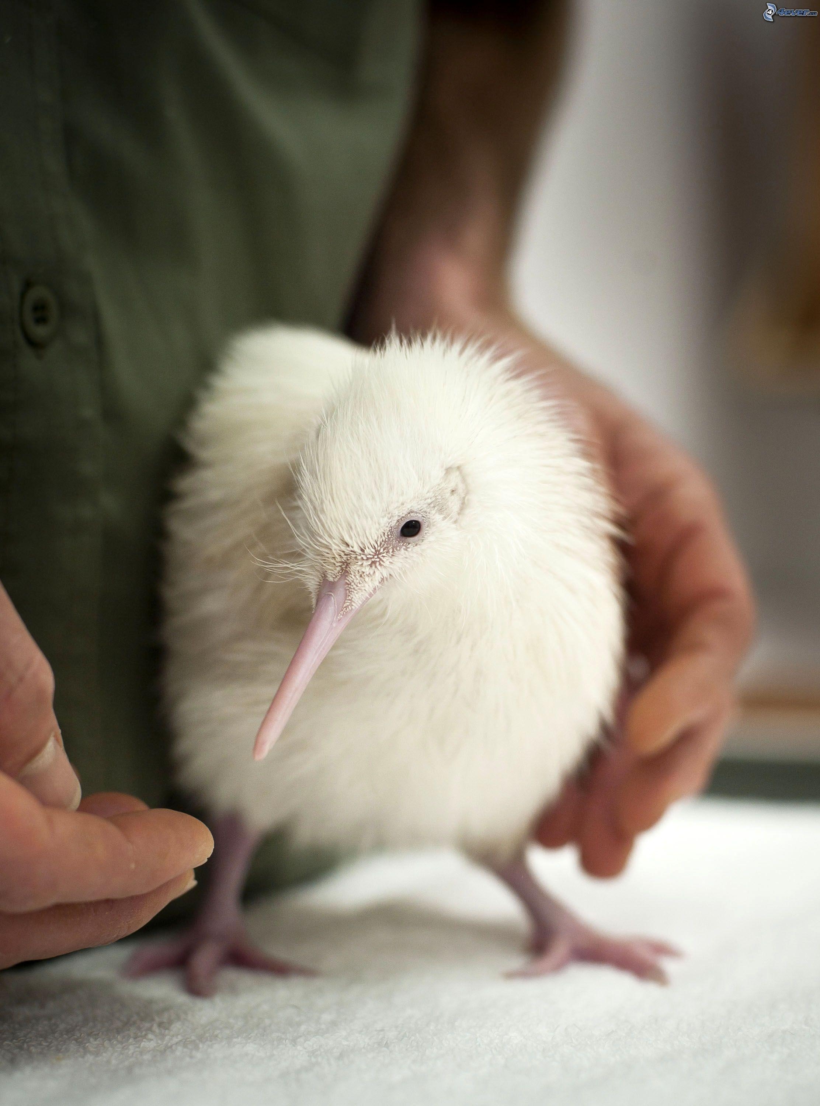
Tell me the distance from the viewpoint to the white kiwi bird at <410, 608>. Use metres.
Around 0.373m.

Find the distance between pixel <25, 722> and the camera. Use metres.
Around 0.314m.

If I'm looking through this camera, how far away is pixel <175, 419> in metres?
Around 0.408m.

What's the camera depth reading for pixel <173, 304> in metres?
Around 0.409m.

In three-dimensional space, how far apart are pixel <551, 660> and the white kiwi bird at <410, 608> in metres?
Around 0.038m.

What's the camera's distance to pixel <551, 660> in metres?
Around 0.379m.

